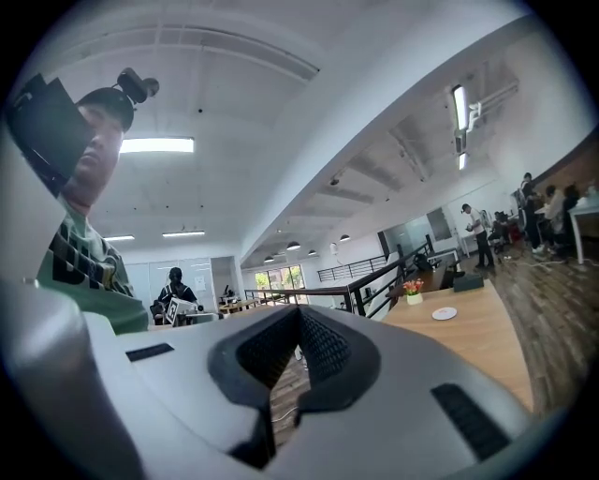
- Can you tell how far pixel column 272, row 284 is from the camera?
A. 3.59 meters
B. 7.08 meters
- B
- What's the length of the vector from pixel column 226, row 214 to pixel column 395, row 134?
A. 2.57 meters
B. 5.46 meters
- B
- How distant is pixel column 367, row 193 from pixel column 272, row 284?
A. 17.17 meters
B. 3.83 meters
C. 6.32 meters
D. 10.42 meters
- C
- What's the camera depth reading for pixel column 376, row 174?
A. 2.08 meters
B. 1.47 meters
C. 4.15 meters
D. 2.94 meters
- C
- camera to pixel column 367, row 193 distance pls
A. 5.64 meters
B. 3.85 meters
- A
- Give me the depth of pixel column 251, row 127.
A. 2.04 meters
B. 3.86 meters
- A
